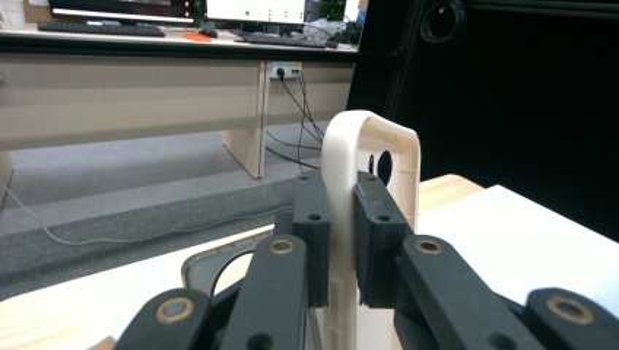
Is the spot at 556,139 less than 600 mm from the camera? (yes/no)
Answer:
no
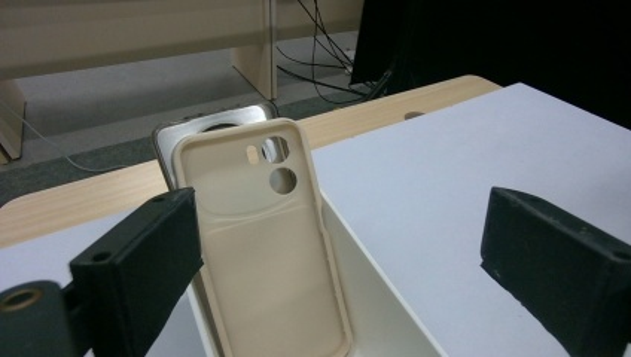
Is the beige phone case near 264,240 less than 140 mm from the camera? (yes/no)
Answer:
no
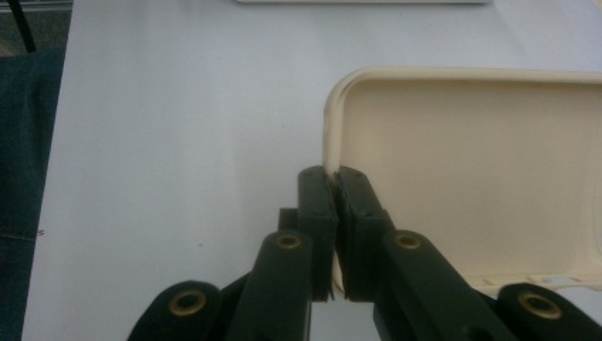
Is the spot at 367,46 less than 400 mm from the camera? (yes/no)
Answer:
yes
